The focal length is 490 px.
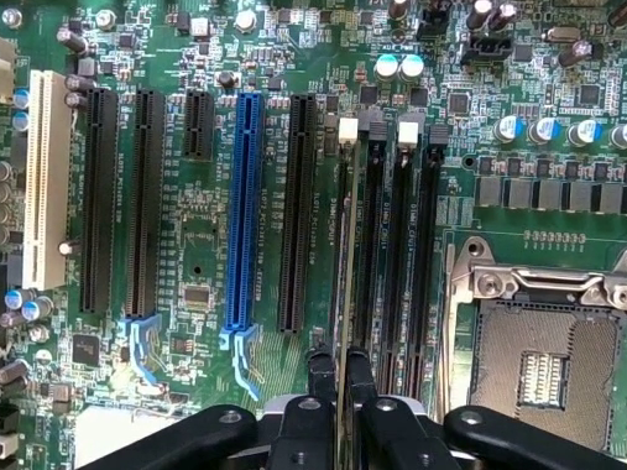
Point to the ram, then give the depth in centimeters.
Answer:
(340, 260), 18.6 centimeters

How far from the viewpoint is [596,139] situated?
0.584 feet

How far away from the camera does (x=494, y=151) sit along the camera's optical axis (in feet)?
0.596

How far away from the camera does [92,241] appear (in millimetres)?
189

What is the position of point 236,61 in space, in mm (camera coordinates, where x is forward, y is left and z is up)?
(189, 30, 68)

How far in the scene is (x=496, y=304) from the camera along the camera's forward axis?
181 millimetres

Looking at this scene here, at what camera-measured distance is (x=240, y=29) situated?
7.39 inches

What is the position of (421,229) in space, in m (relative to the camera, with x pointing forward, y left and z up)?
(0.183, -0.040, 0.002)

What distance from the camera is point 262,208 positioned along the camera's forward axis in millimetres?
191

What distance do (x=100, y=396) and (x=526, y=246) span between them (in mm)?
182

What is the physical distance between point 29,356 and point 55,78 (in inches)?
4.63

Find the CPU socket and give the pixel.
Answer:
(552, 354)

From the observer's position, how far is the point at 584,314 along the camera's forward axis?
18.0cm

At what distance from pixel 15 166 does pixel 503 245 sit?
0.199m

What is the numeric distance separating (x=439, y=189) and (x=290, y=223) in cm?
5.8

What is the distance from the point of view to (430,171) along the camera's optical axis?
0.179 m
